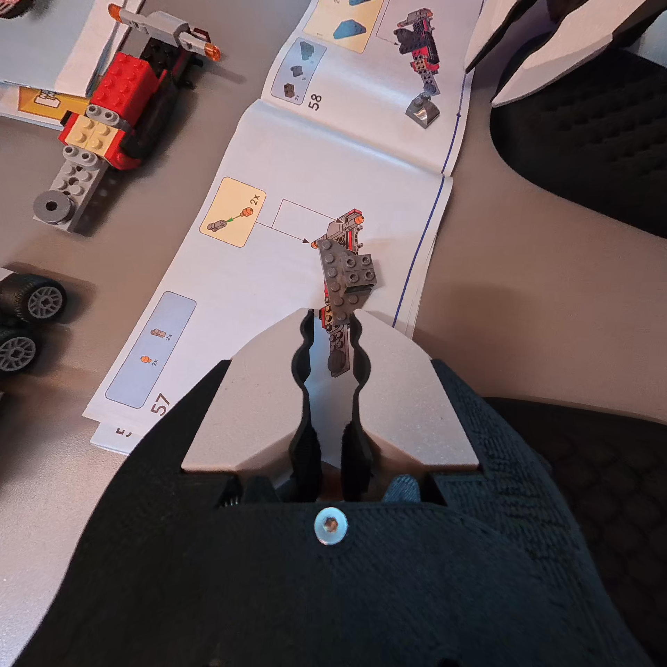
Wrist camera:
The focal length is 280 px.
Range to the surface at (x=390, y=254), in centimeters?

The depth is 16.1 centimetres.

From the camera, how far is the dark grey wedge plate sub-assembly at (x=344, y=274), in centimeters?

It's 14.1 centimetres away.

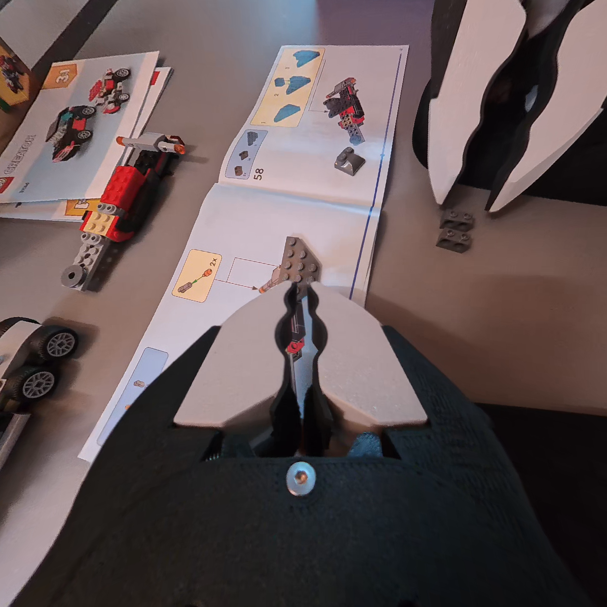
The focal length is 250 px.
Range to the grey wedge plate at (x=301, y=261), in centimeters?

The depth is 16.7 centimetres.

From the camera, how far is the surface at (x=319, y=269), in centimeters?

It's 16.5 centimetres away.

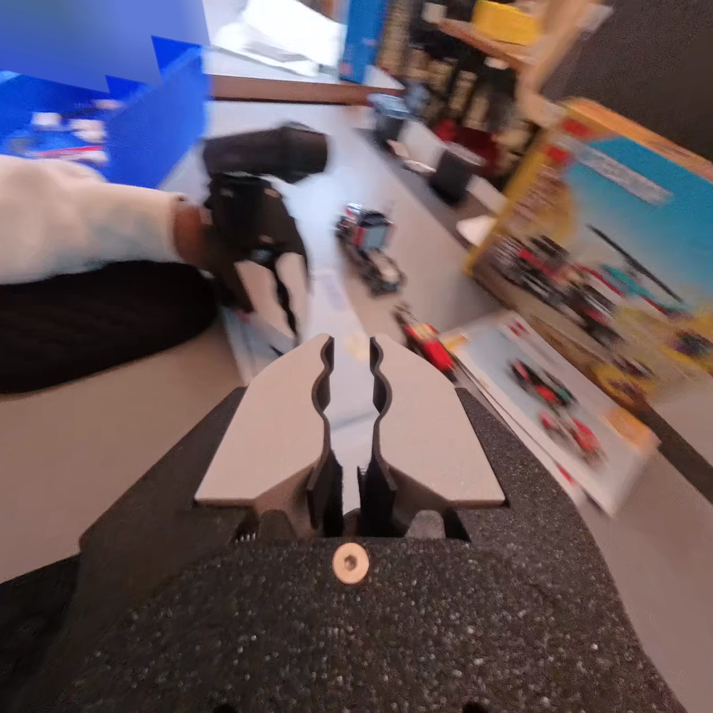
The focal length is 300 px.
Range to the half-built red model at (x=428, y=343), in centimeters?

The depth is 31.0 centimetres.

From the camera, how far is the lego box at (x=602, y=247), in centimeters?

It's 28.6 centimetres away.

